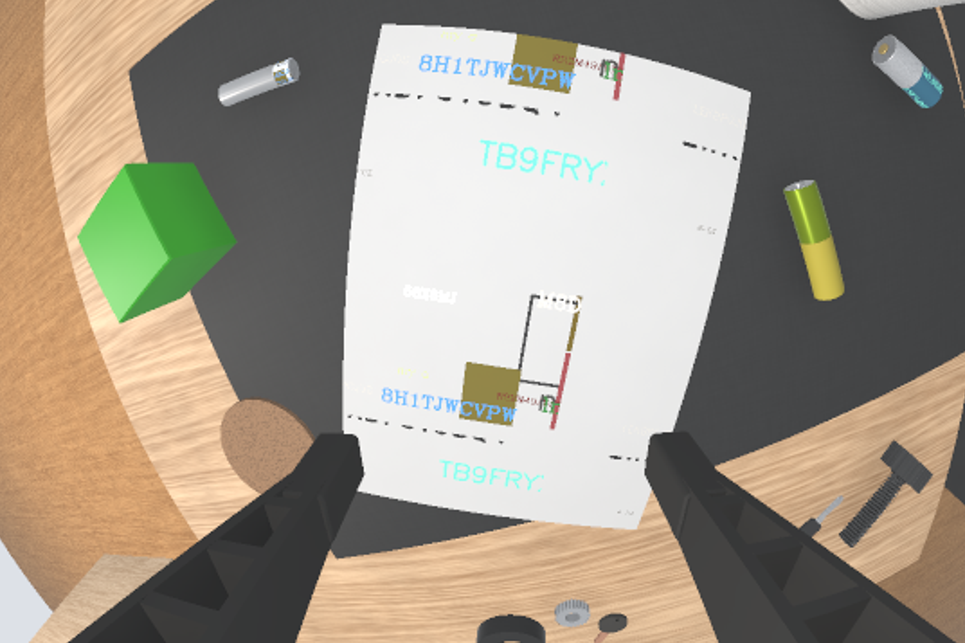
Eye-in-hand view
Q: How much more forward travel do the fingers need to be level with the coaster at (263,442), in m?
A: about 0.165 m
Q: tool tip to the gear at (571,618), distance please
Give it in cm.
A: about 31.1 cm
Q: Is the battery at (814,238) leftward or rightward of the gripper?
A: right
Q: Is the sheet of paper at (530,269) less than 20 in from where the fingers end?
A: yes
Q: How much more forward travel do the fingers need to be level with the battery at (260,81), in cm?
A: about 14.9 cm
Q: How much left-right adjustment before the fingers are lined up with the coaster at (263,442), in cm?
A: 17.1 cm to the left
